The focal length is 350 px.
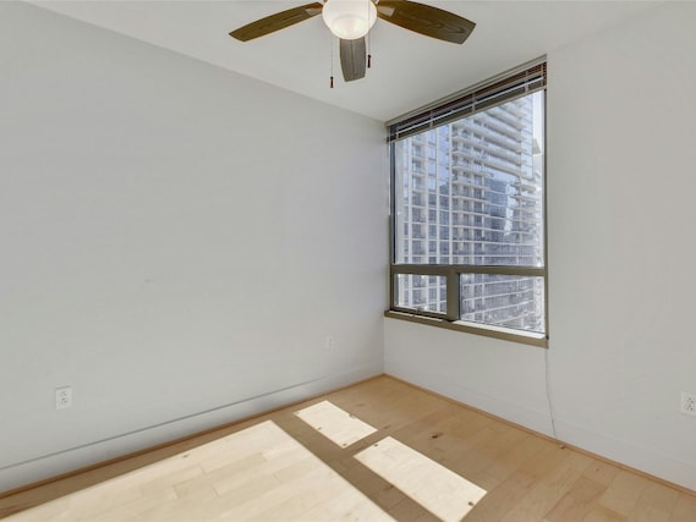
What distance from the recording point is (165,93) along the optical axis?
2.14 meters

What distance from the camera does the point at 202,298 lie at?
2.29 metres

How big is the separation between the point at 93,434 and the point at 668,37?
3.66 metres

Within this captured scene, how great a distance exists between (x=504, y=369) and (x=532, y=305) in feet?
1.60

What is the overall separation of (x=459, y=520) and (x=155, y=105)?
272cm

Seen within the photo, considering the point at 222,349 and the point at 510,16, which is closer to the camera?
the point at 510,16

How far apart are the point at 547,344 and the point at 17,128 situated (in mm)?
3183

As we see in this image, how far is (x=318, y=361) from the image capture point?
2902 mm

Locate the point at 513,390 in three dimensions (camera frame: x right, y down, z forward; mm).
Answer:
(1121, 881, 2416)

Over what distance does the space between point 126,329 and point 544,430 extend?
2.64m

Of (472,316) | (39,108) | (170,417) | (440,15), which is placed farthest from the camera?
(472,316)

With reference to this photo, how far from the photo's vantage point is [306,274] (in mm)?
2809

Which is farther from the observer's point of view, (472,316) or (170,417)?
(472,316)

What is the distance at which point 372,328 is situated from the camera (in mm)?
3286

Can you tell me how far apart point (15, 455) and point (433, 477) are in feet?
6.94

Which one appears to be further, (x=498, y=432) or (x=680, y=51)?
(x=498, y=432)

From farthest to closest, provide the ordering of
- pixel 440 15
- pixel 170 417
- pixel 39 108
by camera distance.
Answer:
pixel 170 417 > pixel 39 108 > pixel 440 15

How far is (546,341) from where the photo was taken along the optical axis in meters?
2.26

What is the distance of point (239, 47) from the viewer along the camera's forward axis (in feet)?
6.98

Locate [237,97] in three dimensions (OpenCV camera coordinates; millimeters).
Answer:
(-770, -1145, 2433)

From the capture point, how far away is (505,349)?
245 centimetres

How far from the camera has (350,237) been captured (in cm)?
309

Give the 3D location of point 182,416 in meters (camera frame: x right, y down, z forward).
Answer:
(-1.05, 0.99, 2.21)
